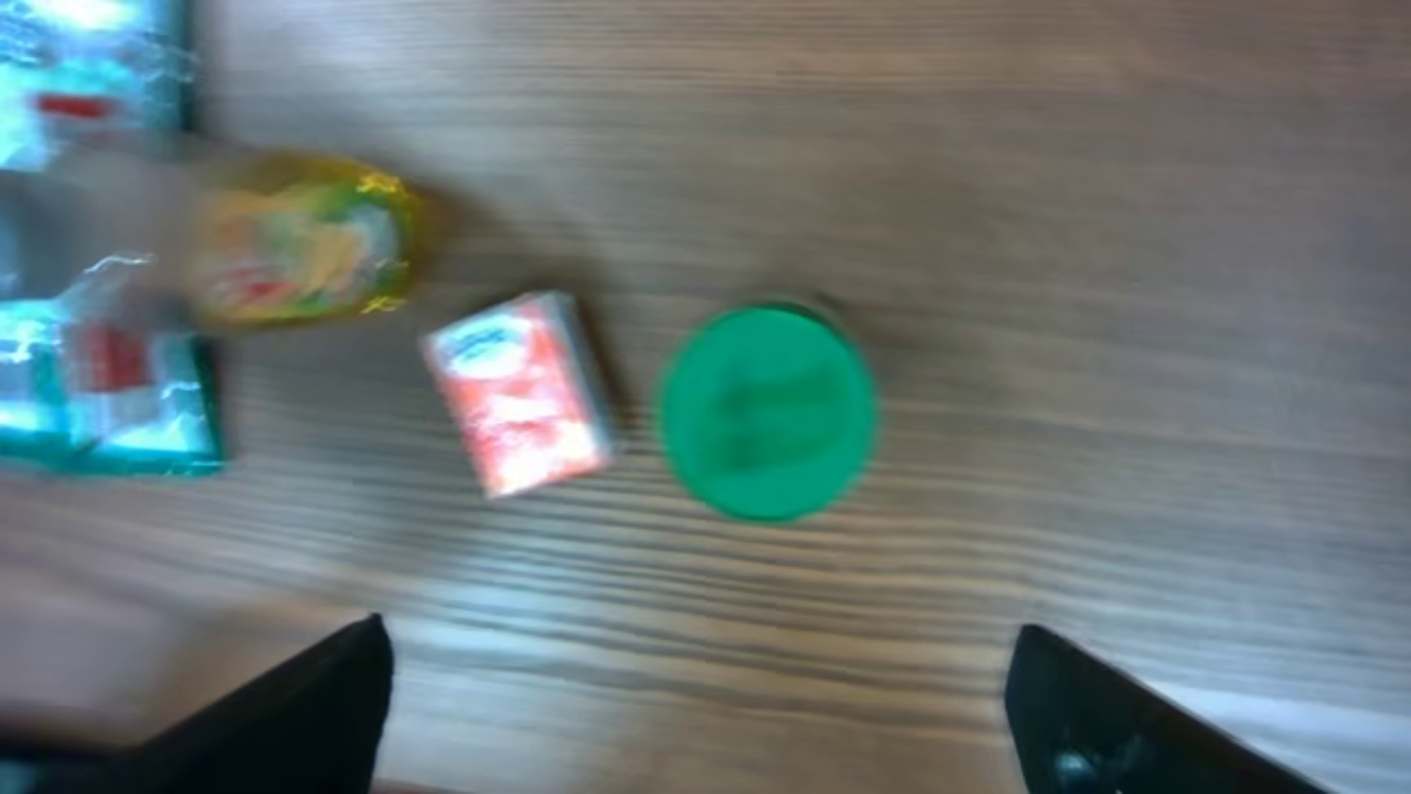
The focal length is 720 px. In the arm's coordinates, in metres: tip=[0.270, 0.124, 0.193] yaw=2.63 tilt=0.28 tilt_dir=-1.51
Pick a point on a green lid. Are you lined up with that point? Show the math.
Green lid: at (766, 411)
Going straight down, the gripper lands at: (763, 435)
Offset right in the picture ≈ 0.001 m
Offset up in the picture ≈ 0.008 m
Picture right, in the arm's axes = (cos(yaw), sin(yaw)) = (cos(2.63), sin(2.63)) = (-0.872, 0.490)
Picture up, in the arm's axes = (-sin(yaw), cos(yaw)) = (-0.490, -0.872)
Move = offset right × picture right + offset up × picture up = 0.001 × (-0.872, 0.490) + 0.008 × (-0.490, -0.872) = (-0.005, -0.006) m
Goal = tip + move = (0.270, 0.124) + (-0.005, -0.006) = (0.265, 0.118) m
Distance to move = √((-0.005)² + (-0.006)²) = 0.008 m
Lined up (within 0.02 m)? 0.008 < 0.02, so yes
